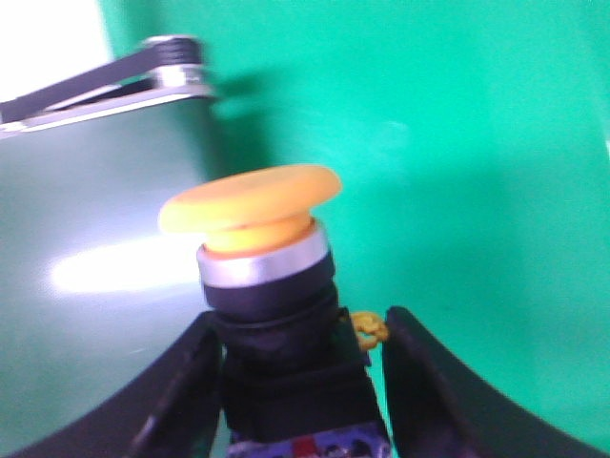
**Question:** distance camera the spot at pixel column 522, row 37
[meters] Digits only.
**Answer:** 0.249

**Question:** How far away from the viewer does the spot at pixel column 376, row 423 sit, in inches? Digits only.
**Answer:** 3.3

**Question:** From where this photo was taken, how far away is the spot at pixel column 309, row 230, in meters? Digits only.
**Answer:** 0.096

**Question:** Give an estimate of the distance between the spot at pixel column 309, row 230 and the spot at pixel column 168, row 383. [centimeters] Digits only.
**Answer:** 3.9

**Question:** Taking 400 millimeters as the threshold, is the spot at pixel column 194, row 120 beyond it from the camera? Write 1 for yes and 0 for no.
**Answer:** 0

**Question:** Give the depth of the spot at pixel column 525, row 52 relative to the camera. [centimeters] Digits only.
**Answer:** 24.8

